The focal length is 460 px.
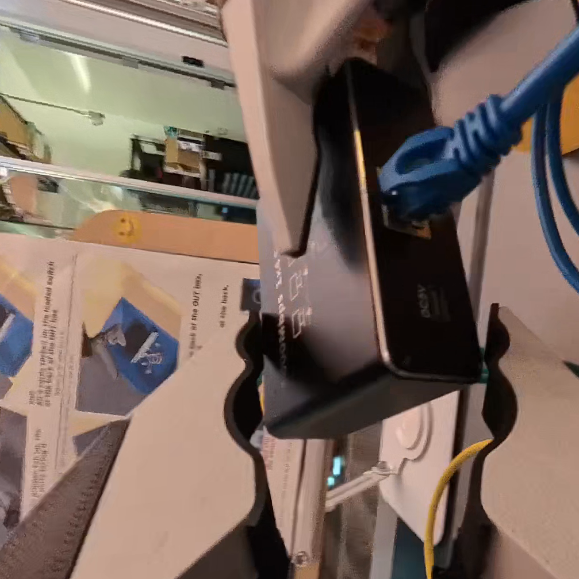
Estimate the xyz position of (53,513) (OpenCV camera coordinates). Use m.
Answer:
(-0.036, 0.036, 0.076)

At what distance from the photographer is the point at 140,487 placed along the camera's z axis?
0.259 feet

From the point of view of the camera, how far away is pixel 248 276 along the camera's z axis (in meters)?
0.397

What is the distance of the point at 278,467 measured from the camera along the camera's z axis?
1.236 ft

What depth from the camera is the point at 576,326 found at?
0.274 m

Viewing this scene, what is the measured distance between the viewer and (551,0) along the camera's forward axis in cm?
11.8

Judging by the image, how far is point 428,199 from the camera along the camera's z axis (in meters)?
0.098

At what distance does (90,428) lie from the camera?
41.2 centimetres

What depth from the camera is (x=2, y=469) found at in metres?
0.431

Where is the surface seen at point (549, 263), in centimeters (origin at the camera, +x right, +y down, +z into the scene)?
(18.9, -1.9, 31.0)

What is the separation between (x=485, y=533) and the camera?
0.061m
